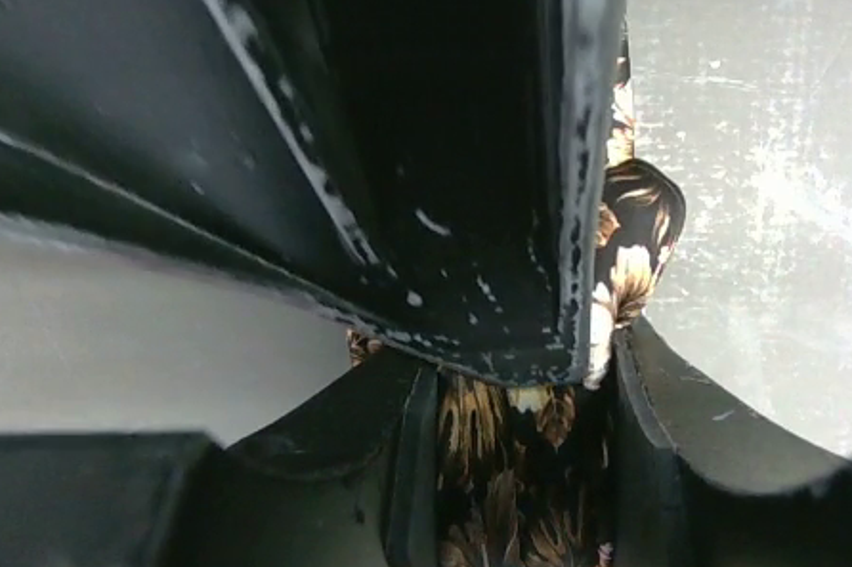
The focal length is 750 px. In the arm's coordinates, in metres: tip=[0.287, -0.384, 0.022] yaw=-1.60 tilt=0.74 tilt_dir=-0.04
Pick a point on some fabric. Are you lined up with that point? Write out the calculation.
Fabric: at (524, 476)
Spot straight below the gripper: (532, 307)
Offset right in the image ≈ -0.002 m
Offset up in the image ≈ -0.014 m
Image right, in the arm's axes = (cos(yaw), sin(yaw)) = (cos(-1.60), sin(-1.60)) = (-0.029, -1.000)
Image up, in the arm's axes = (-sin(yaw), cos(yaw)) = (1.000, -0.029)
Move = offset right * image right + offset up * image up = -0.002 * (-0.029, -1.000) + (-0.014) * (1.000, -0.029) = (-0.014, 0.002) m
Target = tip + move = (0.287, -0.384) + (-0.014, 0.002) = (0.273, -0.382) m
Distance to move = sqrt((-0.014)^2 + 0.002^2) = 0.014 m
Lined up (within 0.02 m)? 0.014 < 0.02, so yes
